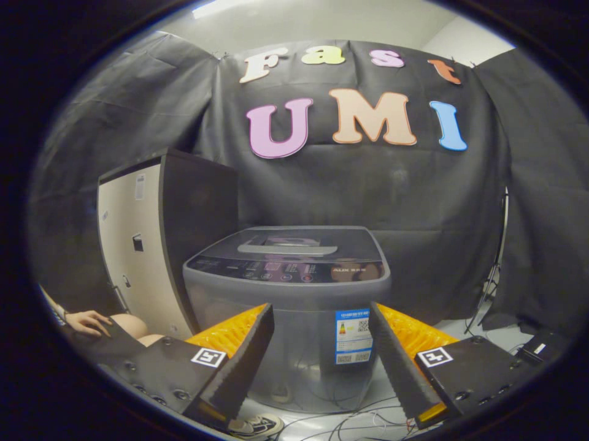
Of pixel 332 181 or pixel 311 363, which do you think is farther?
pixel 332 181

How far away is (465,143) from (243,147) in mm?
949

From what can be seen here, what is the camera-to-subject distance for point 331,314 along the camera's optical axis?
0.246m

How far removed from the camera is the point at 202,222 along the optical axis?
42.6 cm

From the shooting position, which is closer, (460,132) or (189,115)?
(460,132)

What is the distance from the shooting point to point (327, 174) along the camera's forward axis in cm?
70.8

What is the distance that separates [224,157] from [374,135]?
0.629 meters

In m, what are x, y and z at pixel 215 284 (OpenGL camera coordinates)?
(-0.133, -0.115, -0.294)

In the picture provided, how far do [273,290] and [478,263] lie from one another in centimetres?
93.8

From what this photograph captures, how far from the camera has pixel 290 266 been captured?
0.320 meters

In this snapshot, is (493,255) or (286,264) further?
(493,255)

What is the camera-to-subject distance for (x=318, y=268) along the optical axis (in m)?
0.305

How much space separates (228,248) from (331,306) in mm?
262

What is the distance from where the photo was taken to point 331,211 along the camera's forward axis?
719mm

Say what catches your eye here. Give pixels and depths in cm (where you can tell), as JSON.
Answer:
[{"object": "shoe", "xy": [257, 424]}, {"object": "stand", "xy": [497, 270]}, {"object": "tall cabinet", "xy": [142, 239]}, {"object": "grey top-loading washing machine", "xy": [288, 294], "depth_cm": 25.9}]

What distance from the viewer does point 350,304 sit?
242 mm

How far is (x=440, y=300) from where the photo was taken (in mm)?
671

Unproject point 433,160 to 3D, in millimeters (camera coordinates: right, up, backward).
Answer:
(520, 276, -606)
